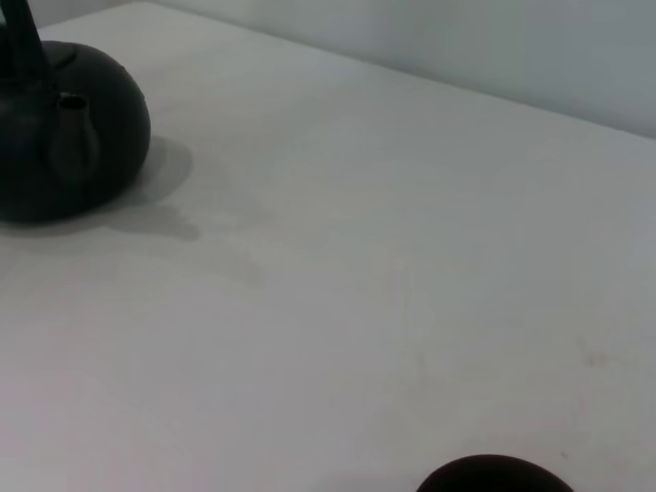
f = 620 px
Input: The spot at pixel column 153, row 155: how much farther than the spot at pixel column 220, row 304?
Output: about 14.1 centimetres
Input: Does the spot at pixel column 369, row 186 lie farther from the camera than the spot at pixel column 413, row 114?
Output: nope
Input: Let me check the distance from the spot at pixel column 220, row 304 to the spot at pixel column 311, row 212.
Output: about 8.7 centimetres
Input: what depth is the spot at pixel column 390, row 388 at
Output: about 25.2 centimetres
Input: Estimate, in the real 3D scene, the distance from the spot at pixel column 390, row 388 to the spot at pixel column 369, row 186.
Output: about 16.1 centimetres
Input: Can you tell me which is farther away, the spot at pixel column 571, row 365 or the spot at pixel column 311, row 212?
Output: the spot at pixel column 311, row 212
